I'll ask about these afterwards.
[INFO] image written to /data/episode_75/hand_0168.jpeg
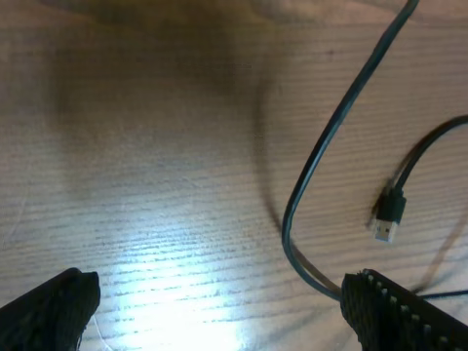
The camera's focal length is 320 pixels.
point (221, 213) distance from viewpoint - 18.2 centimeters.
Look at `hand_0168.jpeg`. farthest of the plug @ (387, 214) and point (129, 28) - The plug @ (387, 214).
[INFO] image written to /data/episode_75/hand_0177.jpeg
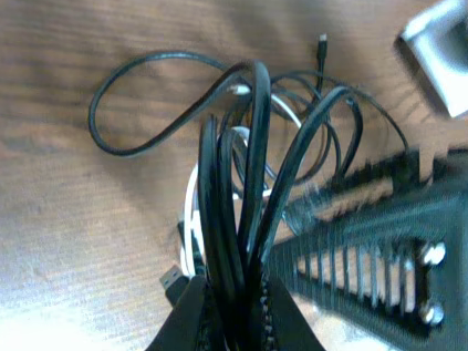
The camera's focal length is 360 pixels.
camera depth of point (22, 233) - 22.8 centimeters.
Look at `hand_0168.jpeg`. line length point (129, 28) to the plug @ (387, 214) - 19.3 centimeters.
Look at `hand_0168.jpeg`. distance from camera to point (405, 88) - 20.7 centimeters.
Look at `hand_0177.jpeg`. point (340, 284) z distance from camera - 12.9 centimeters.
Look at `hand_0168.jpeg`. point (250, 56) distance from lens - 17.4 centimeters.
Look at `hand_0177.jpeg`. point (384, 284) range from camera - 12.3 centimeters.
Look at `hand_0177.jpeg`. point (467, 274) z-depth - 10.3 centimeters.
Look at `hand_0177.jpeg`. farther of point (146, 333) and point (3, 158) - Point (146, 333).
